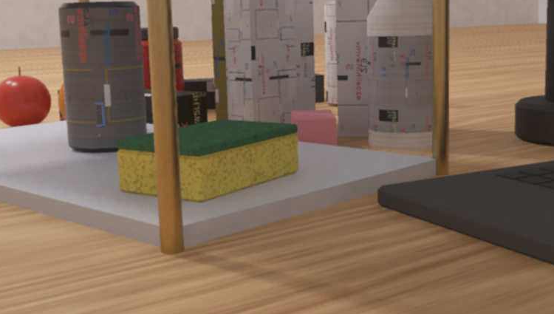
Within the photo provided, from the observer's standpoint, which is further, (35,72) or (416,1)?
(35,72)

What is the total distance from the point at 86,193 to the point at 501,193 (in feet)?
0.835

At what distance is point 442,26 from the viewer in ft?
1.892

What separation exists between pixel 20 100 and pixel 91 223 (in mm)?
471

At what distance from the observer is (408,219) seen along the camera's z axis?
47.5 cm

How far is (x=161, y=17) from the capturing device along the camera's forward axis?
39.9cm

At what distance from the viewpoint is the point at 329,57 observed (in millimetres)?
1036

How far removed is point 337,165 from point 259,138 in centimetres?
8.7

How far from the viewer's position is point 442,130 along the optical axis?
0.590 metres

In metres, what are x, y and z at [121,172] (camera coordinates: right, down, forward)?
(-0.097, 0.010, 0.511)

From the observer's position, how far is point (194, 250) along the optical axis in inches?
16.71

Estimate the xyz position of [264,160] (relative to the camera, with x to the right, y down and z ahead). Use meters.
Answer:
(-0.008, 0.002, 0.526)

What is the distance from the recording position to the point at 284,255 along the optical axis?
0.411 meters

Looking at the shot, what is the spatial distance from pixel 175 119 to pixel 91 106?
26.8cm

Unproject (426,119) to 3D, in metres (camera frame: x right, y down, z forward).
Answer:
(0.130, -0.033, 0.705)

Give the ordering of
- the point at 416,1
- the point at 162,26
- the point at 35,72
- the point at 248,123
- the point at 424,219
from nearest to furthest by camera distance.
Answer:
1. the point at 162,26
2. the point at 424,219
3. the point at 248,123
4. the point at 416,1
5. the point at 35,72

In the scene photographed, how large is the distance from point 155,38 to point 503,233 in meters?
0.198

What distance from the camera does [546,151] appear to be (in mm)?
678

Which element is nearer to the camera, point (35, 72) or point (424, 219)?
point (424, 219)

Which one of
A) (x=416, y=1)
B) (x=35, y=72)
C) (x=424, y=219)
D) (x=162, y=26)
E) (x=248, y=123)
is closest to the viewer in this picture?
(x=162, y=26)

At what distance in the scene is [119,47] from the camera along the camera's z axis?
25.87 inches

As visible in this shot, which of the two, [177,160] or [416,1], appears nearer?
[177,160]

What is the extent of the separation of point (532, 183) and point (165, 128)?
0.234 metres
